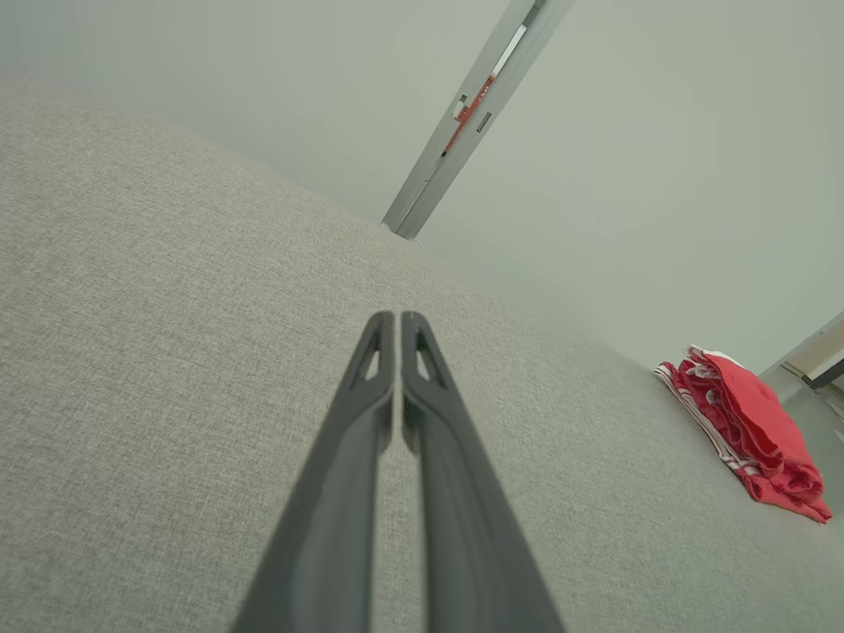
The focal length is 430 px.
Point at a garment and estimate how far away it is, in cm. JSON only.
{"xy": [750, 432], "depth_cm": 44.8}
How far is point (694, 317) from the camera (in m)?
0.934
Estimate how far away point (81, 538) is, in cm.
15.4
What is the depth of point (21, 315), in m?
0.198
